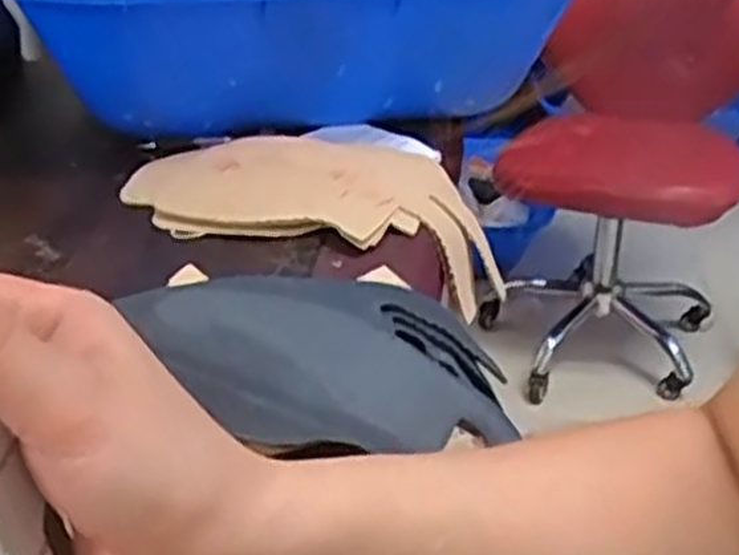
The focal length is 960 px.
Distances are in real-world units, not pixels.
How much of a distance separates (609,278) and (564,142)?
0.871 feet

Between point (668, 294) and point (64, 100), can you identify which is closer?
point (64, 100)

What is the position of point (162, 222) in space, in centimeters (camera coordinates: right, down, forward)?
(-16.9, -4.5, 78.2)

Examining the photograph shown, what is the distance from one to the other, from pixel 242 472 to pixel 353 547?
1.64 inches

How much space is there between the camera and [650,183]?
1.617 metres

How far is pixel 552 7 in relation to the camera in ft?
3.142

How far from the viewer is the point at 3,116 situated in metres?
0.992

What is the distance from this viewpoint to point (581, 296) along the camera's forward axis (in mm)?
1814

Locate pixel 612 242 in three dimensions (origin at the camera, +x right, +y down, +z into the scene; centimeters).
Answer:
(44.6, -6.5, 178.7)

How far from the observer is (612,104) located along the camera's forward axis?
1765mm

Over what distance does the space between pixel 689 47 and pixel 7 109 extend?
3.960 ft

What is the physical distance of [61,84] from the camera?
1.083 m

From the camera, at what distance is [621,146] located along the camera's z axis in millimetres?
1689

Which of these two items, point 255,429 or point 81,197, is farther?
point 81,197

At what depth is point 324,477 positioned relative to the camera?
0.919 feet

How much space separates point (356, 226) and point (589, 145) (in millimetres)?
1052

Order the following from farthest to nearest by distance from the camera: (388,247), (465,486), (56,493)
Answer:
(388,247) > (465,486) > (56,493)

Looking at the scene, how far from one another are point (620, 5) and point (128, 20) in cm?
118.0

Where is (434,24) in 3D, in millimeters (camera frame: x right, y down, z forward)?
(60, -234, 895)

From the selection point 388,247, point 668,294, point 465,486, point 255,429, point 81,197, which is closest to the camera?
point 465,486

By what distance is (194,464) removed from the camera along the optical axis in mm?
247

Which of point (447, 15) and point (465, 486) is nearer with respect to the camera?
point (465, 486)

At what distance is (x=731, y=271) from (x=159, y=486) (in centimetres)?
205.0
